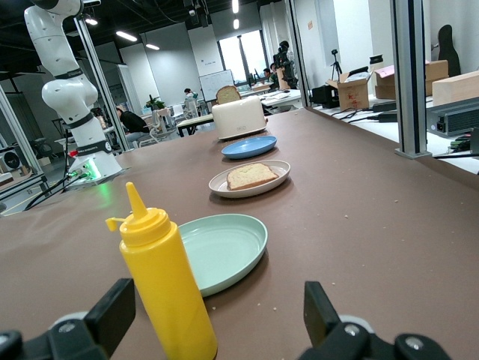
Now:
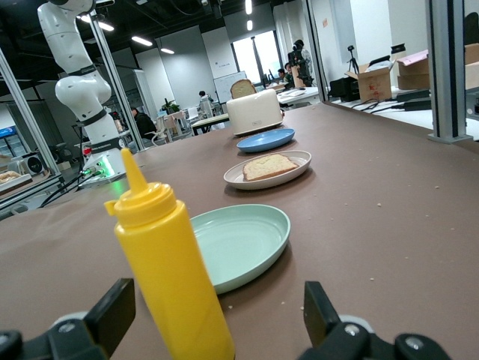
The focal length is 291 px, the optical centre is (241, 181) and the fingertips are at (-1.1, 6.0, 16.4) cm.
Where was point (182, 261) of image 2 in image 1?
[175, 273]
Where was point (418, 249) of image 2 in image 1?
[374, 257]
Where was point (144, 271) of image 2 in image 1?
[144, 282]
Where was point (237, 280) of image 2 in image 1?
[220, 285]
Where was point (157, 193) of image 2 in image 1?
[155, 218]
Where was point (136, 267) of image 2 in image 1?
[138, 279]
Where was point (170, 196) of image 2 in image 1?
[166, 221]
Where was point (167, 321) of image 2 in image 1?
[161, 321]
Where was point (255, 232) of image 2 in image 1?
[237, 239]
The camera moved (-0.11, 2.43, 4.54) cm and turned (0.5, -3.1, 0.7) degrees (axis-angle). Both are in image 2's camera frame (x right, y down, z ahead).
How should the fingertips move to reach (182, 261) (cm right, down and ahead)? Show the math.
Match in image 1: (175, 273)
Lens distortion: small
With the camera's turn undone = (175, 273) rotated by (-0.5, 3.1, -0.7) degrees = (192, 276)
Parallax in y = 276 - 261 = 15 px
Pixels from centre = 276 - 181 = 95 px
Depth = (focal length × move down - pixels from centre × move ahead) / parallax = (291 × 2.43 - 95 × 4.54) / 15 = (707.13 - 431.3) / 15 = 275.83 / 15 = 18.4 cm
Right of the camera = (x - centre x) × depth / focal length = (182 - 241) × 18.4 / 291 = -3.7 cm
Down from the camera = (y - centre y) × depth / focal length = (261 - 181) × 18.4 / 291 = 5.1 cm
Offset = (right, down, depth) - fingertips = (-3.7, 5.1, 18.4) - (-1.1, 6.0, 16.4) = (-2.6, -0.9, 2.0) cm
Between the fingers? no
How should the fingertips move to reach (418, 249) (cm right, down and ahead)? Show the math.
Match in image 1: (374, 257)
Lens distortion: small, but there's too little parallax to triangulate reliably
Estimated depth ≈ 29.4 cm
Right of the camera ≈ 18.1 cm
Down from the camera ≈ 6.9 cm
Offset = (right, down, depth) - fingertips = (18.1, 6.9, 29.4) - (-1.1, 6.0, 16.4) = (19.2, 0.9, 13.0) cm
Between the fingers? no
